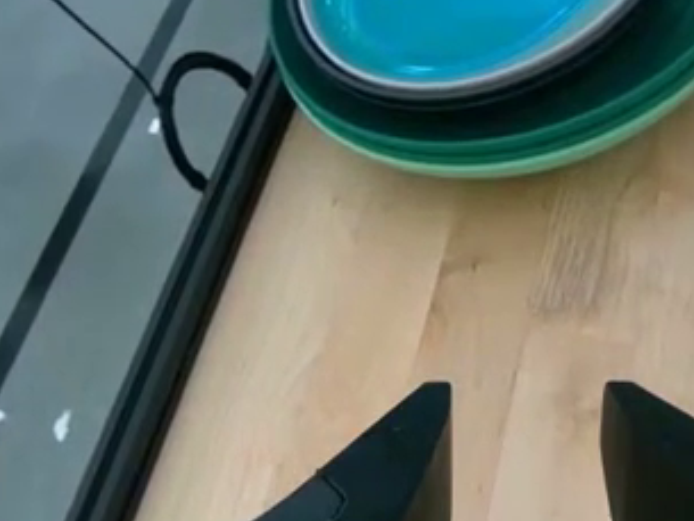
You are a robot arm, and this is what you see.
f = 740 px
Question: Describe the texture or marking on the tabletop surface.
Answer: Light wood grain

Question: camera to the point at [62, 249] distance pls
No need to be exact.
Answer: 1900 millimeters.

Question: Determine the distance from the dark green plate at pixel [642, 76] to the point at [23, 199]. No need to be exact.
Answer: 1984 millimeters.

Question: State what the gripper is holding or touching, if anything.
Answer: The gripper is open and isn't holding anything.

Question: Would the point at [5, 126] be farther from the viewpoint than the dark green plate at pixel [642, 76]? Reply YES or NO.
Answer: YES.

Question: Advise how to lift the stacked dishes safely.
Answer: Grip the stack firmly from underneath and keep it level so the dishes don't slide.

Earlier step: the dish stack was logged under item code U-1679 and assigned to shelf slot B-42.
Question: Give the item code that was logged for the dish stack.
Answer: The dish stack's item code was U-1679.

